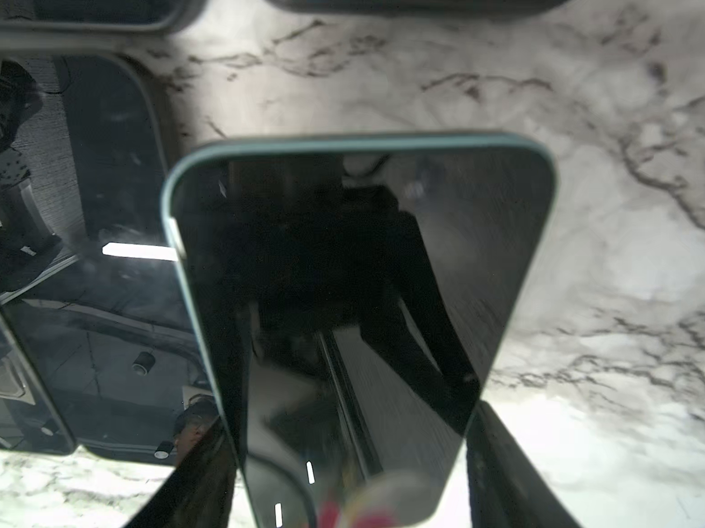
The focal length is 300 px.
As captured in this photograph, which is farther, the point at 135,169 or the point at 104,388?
the point at 104,388

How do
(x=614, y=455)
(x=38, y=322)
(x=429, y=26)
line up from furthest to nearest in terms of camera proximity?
(x=614, y=455) > (x=38, y=322) > (x=429, y=26)

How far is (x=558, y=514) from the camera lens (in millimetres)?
57

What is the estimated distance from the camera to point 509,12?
0.067 metres

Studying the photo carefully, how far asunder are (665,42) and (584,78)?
0.61 inches

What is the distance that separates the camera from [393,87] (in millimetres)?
73

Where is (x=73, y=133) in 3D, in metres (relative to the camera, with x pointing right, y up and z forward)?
(-0.069, 0.030, 0.069)

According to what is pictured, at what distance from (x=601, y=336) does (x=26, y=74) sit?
0.569ft

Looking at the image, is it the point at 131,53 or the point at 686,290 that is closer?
the point at 131,53

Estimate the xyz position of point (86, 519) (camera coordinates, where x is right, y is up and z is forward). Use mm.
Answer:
(-155, -140, 169)

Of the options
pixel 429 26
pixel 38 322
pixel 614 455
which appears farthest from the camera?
pixel 614 455

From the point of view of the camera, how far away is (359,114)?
0.249ft

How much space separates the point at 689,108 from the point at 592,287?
46mm

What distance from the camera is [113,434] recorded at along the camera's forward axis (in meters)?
0.123

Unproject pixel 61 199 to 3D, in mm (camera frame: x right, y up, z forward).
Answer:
(-79, 16, 76)

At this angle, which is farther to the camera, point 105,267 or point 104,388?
point 104,388

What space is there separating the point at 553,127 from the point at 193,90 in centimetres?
9.0

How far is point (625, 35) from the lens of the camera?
6.9 centimetres

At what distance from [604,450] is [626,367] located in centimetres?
4.0

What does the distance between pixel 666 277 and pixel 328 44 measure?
11.2 centimetres

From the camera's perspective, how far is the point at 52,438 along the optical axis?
126 mm

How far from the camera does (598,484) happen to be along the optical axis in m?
0.137

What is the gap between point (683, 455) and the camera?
0.128m
